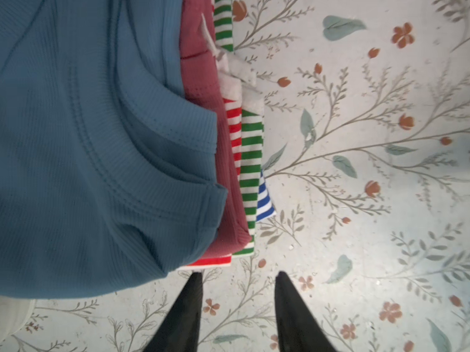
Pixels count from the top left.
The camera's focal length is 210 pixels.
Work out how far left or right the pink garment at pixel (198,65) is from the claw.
0.8 inches to the left
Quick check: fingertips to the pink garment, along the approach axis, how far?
2.4 inches
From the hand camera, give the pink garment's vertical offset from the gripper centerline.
3.2 inches up
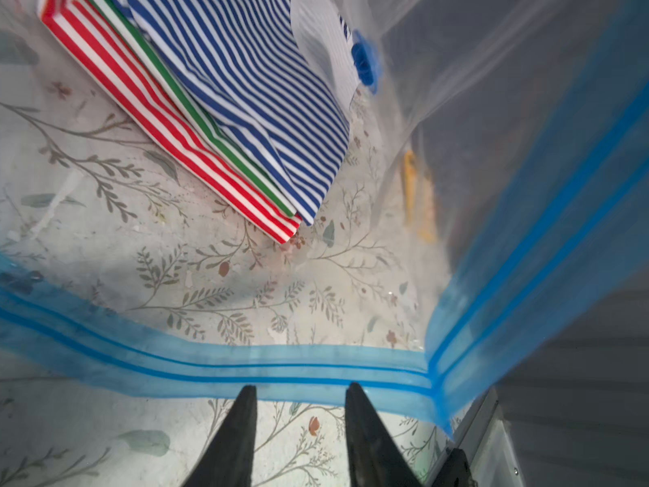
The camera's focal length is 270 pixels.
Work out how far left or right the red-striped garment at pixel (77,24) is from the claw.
4.5 inches to the left
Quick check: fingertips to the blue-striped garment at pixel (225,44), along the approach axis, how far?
6.4 inches
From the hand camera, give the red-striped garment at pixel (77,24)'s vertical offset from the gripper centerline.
4.7 inches up
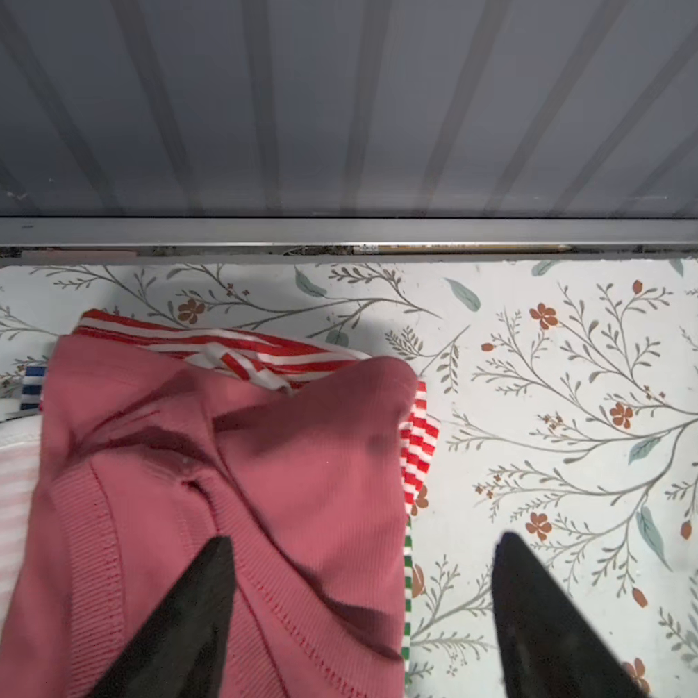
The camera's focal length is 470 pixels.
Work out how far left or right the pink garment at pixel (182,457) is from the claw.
3.0 inches to the left
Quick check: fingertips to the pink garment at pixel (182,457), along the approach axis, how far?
3.4 inches
